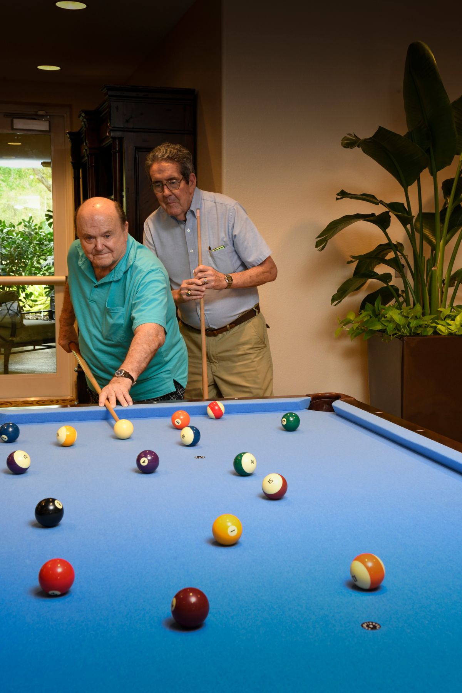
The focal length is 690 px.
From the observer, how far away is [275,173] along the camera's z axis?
11.4 feet

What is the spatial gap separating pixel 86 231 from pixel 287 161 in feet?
5.15

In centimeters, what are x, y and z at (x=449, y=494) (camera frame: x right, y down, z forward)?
(40, 27, 126)

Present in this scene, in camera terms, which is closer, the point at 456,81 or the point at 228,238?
the point at 228,238

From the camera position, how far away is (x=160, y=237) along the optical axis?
300 centimetres

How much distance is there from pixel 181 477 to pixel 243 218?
1.73 m

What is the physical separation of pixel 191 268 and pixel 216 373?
484mm

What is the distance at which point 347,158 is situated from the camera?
358 centimetres

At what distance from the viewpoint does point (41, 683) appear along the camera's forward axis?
68 cm

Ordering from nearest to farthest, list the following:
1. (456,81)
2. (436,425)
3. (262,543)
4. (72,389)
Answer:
1. (262,543)
2. (436,425)
3. (456,81)
4. (72,389)

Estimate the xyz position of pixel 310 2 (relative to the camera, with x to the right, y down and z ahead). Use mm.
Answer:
(398, -1712, 3438)

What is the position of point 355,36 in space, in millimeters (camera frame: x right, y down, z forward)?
(635, -1580, 3520)

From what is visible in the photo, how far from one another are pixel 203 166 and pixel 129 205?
44 cm

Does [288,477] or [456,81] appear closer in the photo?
[288,477]

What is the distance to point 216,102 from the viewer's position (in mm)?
3420

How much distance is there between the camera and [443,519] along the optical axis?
114 centimetres

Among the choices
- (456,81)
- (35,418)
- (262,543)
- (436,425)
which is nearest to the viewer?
(262,543)

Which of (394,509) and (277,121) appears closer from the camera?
(394,509)

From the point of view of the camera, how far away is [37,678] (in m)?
0.68

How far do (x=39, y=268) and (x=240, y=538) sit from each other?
5.26 meters

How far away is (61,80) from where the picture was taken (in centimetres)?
570

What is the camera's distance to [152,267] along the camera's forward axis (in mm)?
2289

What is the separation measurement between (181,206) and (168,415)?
115 centimetres
